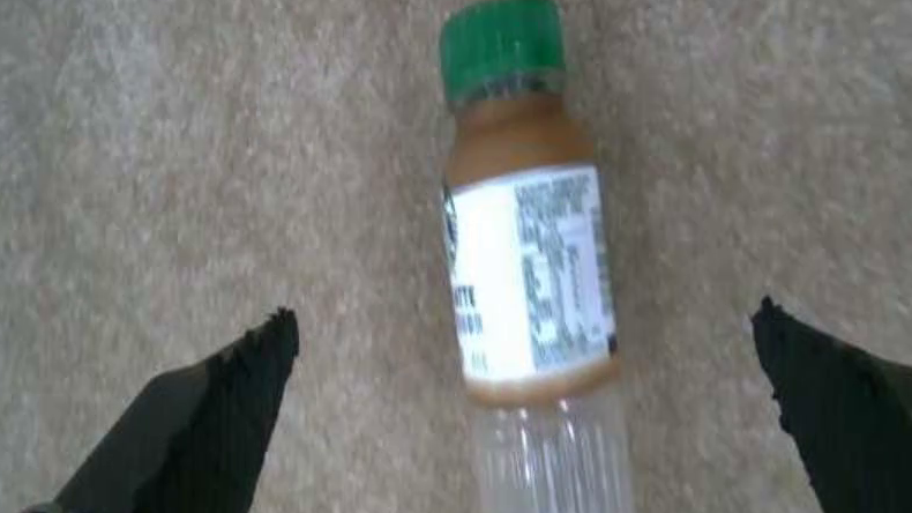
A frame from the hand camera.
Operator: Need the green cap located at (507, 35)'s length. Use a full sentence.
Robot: Along its longest axis, the green cap located at (507, 35) measures 41 mm.
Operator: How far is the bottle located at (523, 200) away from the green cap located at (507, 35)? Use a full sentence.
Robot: The vector from the bottle located at (523, 200) to the green cap located at (507, 35) has a length of 42 mm.
